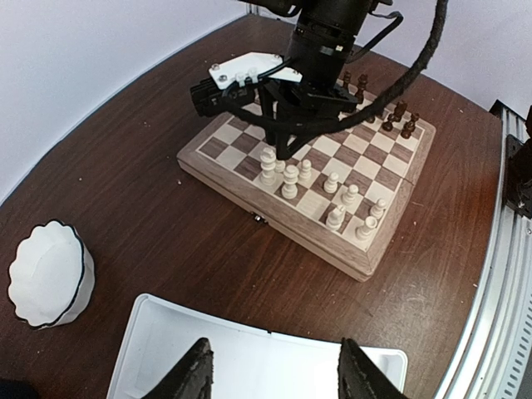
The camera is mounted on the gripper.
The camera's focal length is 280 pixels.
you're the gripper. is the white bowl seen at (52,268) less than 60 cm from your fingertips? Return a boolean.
True
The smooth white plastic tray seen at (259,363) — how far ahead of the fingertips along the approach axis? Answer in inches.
4.1 in
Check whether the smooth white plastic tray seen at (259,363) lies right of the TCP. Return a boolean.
False
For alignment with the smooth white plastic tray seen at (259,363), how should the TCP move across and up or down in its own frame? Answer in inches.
Left 0.6 in, down 6.3 in
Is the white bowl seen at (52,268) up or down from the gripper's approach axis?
Down
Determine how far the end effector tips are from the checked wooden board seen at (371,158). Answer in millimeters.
314 mm
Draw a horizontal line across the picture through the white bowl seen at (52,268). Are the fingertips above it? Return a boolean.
False
